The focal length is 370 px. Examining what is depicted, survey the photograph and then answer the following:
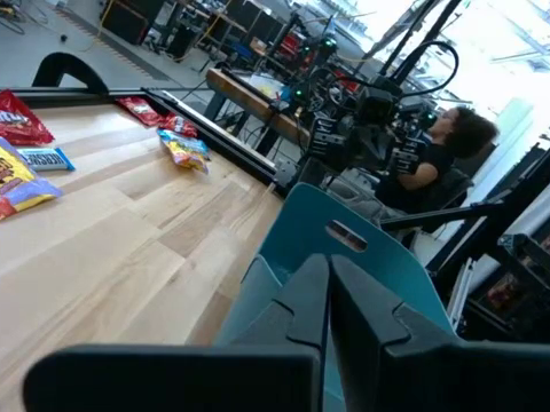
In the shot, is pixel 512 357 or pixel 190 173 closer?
pixel 512 357

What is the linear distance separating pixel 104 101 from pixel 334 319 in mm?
659

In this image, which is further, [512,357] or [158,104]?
[158,104]

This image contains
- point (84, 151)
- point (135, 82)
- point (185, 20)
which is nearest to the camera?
point (84, 151)

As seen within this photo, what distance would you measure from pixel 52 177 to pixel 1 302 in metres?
0.176

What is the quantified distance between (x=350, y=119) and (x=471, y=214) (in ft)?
1.098

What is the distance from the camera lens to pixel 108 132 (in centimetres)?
56.2

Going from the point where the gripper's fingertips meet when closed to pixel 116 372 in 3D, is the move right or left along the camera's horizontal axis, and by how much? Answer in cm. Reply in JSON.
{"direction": "left", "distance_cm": 3.2}

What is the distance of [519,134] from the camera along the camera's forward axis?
4447mm

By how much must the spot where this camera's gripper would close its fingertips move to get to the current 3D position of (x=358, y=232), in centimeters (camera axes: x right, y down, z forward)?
(9.0, 1.4, 36.2)

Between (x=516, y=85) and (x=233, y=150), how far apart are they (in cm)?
505.6

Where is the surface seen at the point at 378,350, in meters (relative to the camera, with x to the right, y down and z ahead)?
(0.017, 0.024, 0.061)

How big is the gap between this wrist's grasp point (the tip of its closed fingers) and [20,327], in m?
0.239

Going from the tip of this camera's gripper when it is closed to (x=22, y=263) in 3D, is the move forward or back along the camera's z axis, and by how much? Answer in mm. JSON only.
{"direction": "forward", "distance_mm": 183}

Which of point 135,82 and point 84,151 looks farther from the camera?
point 135,82

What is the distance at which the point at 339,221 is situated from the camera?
0.471 m

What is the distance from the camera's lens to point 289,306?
72 mm

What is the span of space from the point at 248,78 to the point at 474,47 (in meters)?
3.887

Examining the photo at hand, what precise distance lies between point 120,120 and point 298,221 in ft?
1.192

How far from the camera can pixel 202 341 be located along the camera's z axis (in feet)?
1.062

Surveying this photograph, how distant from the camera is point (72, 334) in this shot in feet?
0.872

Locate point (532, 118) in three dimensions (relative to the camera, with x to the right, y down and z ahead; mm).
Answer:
(3186, -1087, 4382)

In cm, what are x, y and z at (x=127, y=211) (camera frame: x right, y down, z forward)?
(-16.4, 0.6, 42.4)

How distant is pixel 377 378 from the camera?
0.204 feet

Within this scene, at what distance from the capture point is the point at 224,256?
17.93 inches

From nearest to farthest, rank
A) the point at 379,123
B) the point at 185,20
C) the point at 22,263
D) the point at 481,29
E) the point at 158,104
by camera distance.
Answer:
the point at 22,263, the point at 379,123, the point at 158,104, the point at 481,29, the point at 185,20

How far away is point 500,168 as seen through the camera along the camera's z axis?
453.9cm
